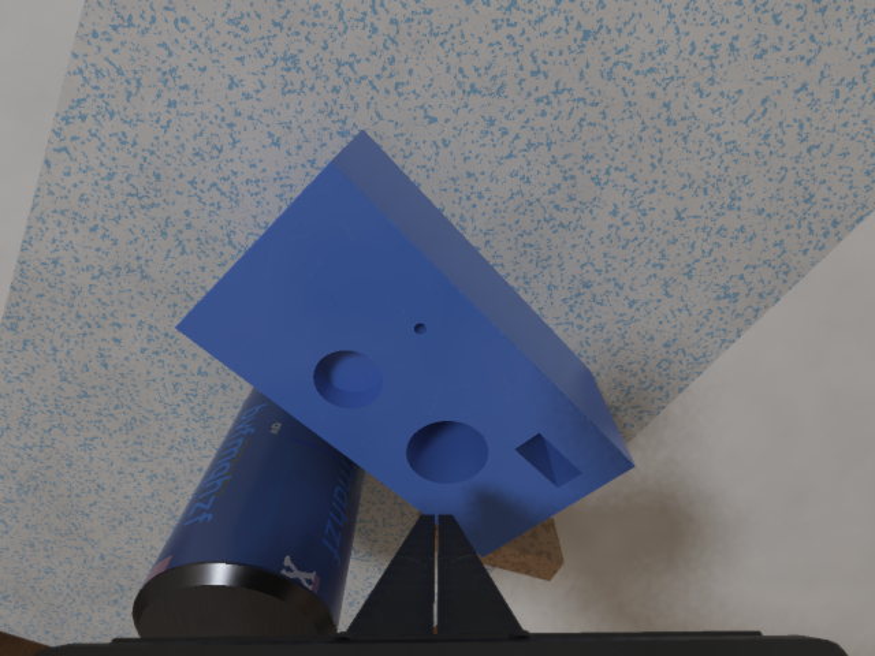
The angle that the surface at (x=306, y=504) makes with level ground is 90°.
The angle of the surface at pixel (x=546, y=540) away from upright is 0°.
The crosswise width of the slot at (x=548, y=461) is 12 mm.
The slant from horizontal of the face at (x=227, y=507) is 90°.
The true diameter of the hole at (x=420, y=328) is 4 mm.
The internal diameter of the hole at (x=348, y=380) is 25 mm.
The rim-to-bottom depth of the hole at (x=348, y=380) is 10 mm.
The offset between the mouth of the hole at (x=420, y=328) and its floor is 6 mm.
